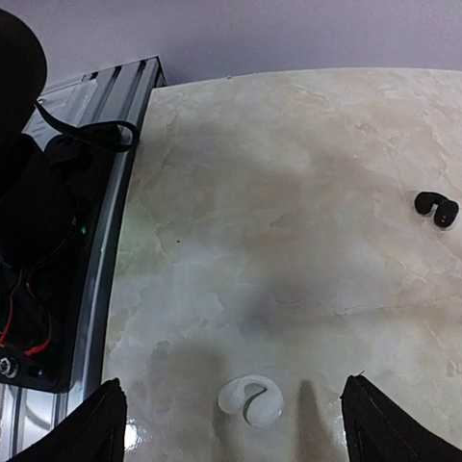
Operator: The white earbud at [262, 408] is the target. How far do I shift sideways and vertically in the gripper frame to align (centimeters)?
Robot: The gripper should go 1.3 cm to the right and 3.8 cm down.
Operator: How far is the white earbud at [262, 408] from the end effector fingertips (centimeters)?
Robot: 4.6 cm from the fingertips.
